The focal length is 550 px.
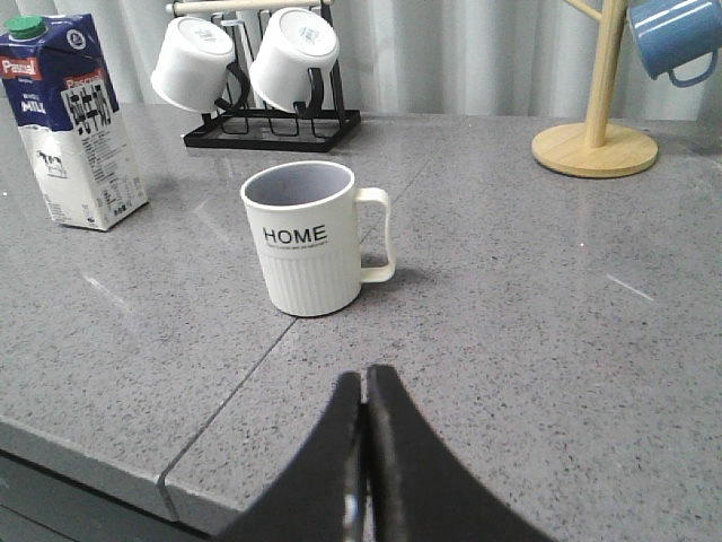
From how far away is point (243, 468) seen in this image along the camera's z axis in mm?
316

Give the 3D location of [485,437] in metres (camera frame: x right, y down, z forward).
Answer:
(0.072, 0.102, 0.316)

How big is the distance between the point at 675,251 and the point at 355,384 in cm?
43.2

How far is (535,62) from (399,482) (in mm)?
784

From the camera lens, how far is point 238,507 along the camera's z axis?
11.59 inches

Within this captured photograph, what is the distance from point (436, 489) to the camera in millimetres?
71

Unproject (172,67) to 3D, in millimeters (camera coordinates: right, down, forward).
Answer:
(-231, -237, 696)

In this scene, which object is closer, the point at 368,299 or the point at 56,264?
the point at 368,299

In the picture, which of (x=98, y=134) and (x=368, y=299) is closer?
(x=368, y=299)

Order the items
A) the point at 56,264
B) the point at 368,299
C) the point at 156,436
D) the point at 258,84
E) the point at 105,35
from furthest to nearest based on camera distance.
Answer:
the point at 105,35, the point at 258,84, the point at 56,264, the point at 368,299, the point at 156,436

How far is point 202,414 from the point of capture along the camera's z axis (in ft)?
1.16

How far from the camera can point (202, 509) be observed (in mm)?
310

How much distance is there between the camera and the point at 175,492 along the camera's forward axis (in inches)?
12.40

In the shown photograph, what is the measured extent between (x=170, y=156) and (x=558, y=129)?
0.51 metres

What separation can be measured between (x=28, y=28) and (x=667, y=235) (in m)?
0.58

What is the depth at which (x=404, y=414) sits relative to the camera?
9.2 cm

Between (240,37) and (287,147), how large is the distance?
174 millimetres

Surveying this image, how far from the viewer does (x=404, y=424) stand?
89 mm

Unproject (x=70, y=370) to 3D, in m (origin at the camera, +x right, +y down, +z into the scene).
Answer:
(-0.207, 0.081, 0.404)

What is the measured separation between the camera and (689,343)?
362 mm

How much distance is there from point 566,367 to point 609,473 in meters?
0.08

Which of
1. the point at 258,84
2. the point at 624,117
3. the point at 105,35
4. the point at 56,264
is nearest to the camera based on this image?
the point at 56,264

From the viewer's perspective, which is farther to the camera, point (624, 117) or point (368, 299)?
point (624, 117)
